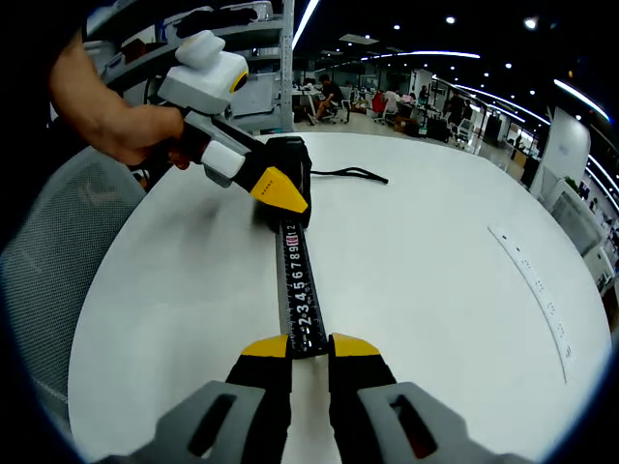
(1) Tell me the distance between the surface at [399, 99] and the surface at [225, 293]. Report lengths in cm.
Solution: 526.3 centimeters
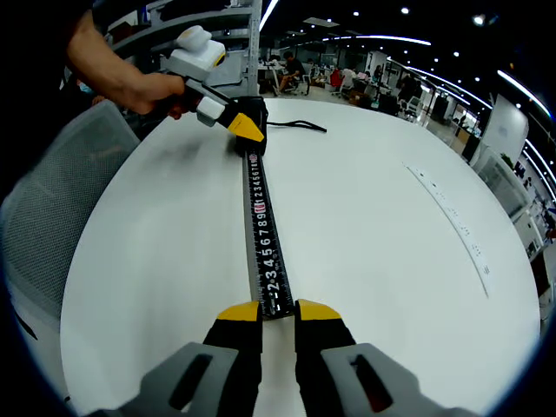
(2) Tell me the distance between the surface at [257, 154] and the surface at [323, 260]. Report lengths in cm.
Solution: 16.9 centimeters
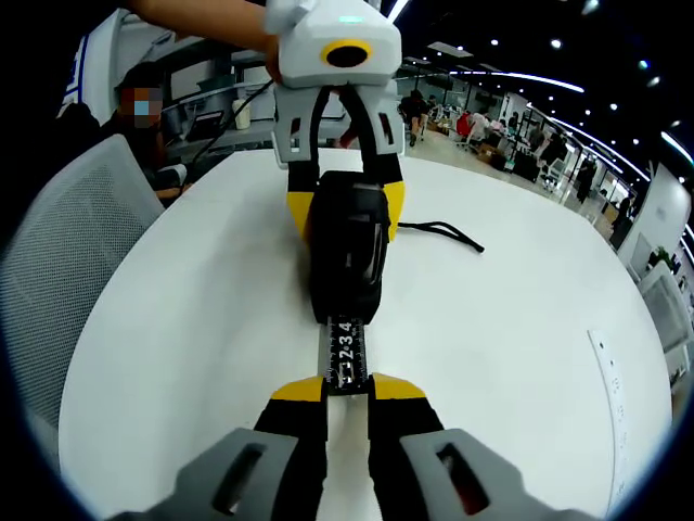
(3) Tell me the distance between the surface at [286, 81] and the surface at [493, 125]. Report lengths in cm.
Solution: 524.2 centimeters
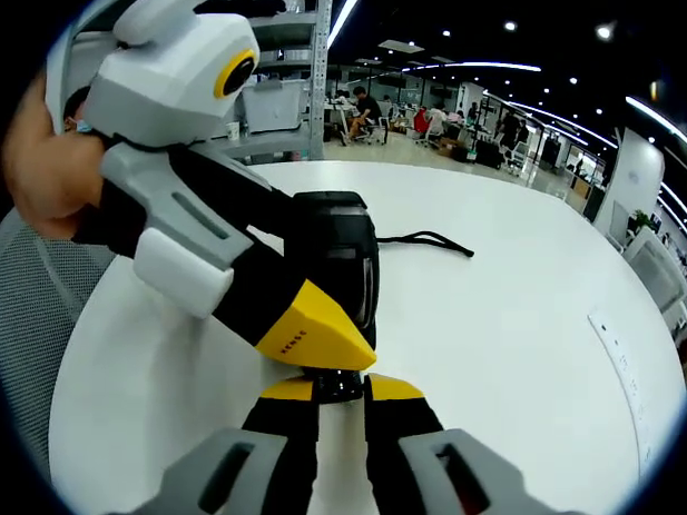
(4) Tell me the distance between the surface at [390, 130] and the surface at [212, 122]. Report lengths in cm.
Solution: 557.4 centimeters
